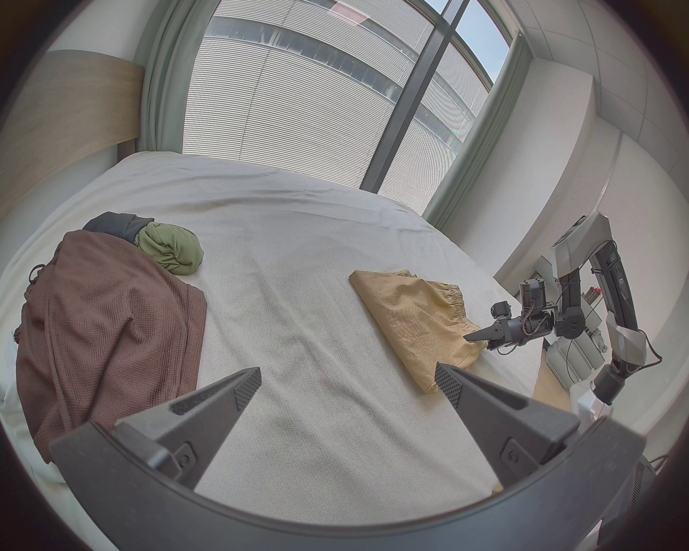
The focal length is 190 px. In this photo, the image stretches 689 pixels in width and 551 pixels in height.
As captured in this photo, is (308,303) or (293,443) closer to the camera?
(293,443)

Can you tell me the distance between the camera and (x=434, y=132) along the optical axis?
126.1cm

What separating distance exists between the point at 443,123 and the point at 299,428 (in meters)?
2.062

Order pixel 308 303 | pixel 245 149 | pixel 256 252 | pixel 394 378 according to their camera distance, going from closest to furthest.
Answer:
pixel 394 378, pixel 308 303, pixel 256 252, pixel 245 149

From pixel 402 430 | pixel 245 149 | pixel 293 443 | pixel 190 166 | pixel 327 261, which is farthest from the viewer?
pixel 245 149

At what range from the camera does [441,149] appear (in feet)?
4.568

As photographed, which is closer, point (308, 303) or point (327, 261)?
point (308, 303)

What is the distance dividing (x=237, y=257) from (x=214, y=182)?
42.1 centimetres

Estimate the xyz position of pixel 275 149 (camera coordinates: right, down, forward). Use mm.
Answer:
(-446, -812, 1011)

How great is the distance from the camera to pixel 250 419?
14.8 cm

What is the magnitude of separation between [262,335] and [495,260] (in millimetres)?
2177

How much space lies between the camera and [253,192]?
0.547 metres

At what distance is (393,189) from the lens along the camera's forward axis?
151.8cm

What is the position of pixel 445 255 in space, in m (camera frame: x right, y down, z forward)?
(0.487, -0.099, 0.826)

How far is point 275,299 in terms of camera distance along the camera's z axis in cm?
28.1

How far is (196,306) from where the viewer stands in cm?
20.5

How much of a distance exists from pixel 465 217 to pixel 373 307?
6.816ft

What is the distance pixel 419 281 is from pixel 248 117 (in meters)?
1.258

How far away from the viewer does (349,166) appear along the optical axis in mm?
1316

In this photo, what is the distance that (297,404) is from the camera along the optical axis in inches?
7.06

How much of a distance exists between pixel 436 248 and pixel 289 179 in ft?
2.635

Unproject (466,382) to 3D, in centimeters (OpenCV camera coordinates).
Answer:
(5.1, 4.5, 6.2)

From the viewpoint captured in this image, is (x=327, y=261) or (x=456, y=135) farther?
(x=456, y=135)
